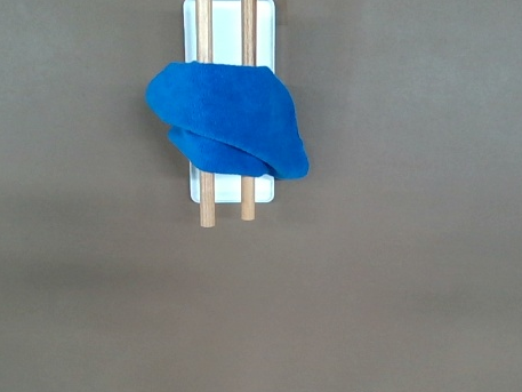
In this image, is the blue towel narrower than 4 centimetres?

nope

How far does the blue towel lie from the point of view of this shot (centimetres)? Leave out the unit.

40.6

